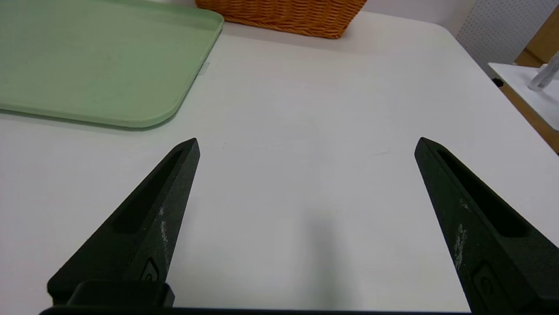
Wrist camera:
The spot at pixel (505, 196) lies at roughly 0.25 m from the camera.
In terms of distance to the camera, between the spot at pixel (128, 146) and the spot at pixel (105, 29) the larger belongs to the spot at pixel (105, 29).
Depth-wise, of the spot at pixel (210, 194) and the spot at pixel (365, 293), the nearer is the spot at pixel (365, 293).
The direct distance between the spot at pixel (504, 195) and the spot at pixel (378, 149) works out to 0.11 m.
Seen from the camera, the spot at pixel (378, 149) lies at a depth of 0.27 m.
